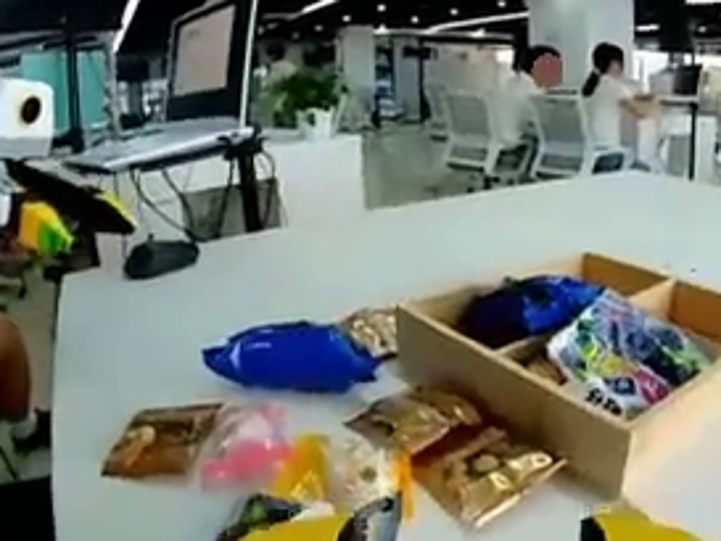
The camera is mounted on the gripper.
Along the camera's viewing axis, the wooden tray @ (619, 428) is 226mm out.
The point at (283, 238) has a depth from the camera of 772mm.
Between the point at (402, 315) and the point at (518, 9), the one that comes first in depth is the point at (402, 315).
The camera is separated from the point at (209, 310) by 536mm.
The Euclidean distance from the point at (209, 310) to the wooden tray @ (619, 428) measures 409mm.
